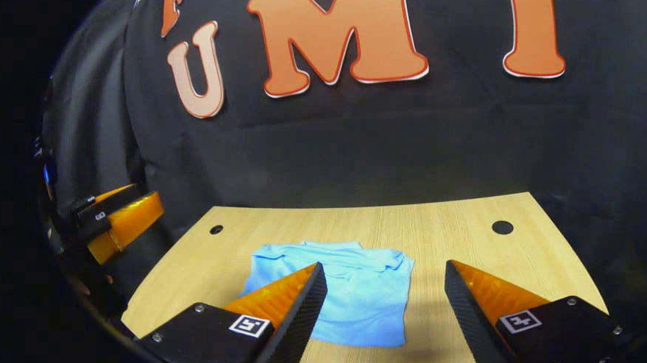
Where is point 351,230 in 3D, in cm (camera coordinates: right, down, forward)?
(6.5, 13.6, 56.6)

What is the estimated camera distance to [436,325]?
275 mm

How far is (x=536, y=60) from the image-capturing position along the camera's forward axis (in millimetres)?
249

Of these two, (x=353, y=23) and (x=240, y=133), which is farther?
(x=240, y=133)

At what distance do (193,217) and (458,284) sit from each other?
0.858 m

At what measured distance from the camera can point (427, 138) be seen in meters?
0.451

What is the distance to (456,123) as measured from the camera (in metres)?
0.405

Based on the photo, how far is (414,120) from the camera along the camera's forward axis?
1.422ft

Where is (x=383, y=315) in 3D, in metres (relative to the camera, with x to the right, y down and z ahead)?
(0.082, 0.252, 0.321)

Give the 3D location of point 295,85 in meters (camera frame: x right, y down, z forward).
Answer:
(-0.068, -0.226, 0.463)

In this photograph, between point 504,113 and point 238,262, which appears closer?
point 504,113

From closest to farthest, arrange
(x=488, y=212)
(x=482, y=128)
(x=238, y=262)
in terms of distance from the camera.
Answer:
(x=482, y=128)
(x=488, y=212)
(x=238, y=262)

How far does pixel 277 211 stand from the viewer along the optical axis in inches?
29.03

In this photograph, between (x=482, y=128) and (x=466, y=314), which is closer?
(x=466, y=314)

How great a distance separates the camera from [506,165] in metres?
0.426

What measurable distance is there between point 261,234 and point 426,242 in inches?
17.05

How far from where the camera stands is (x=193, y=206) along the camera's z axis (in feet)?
2.521

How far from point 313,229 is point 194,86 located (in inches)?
22.19

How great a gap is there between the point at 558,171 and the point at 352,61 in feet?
1.907

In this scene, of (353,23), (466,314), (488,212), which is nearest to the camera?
(466,314)

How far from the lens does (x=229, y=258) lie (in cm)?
56.7

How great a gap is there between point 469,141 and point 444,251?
0.271m

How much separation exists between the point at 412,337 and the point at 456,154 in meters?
0.426
